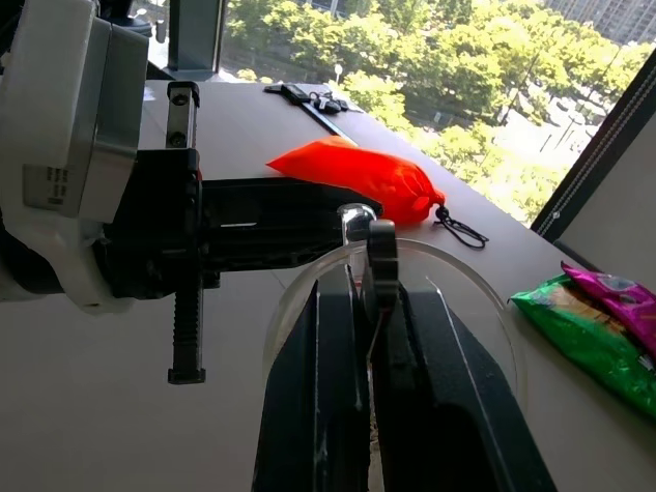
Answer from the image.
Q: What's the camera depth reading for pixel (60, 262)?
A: 11.6 centimeters
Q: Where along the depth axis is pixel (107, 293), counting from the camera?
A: 14.4 centimeters
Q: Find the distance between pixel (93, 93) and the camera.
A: 9.3 centimeters
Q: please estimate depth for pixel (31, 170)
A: 8.9 centimeters
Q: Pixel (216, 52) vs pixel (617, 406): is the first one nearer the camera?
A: no
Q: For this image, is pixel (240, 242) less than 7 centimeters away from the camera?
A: no
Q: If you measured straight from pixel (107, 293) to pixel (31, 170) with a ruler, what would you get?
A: 6.5 centimeters
